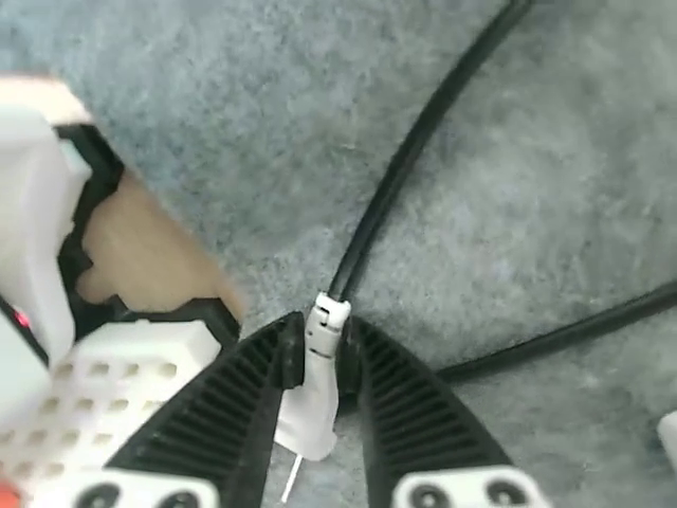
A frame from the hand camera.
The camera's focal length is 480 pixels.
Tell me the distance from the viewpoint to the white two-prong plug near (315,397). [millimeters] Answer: About 124 millimeters from the camera.
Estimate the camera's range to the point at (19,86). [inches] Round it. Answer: 5 inches from the camera.
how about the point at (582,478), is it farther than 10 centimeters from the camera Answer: yes
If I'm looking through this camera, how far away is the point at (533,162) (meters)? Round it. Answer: It's about 0.12 meters away.
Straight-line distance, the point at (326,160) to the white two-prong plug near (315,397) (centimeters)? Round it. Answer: About 6 centimeters.
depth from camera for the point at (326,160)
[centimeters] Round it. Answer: 12 centimeters.
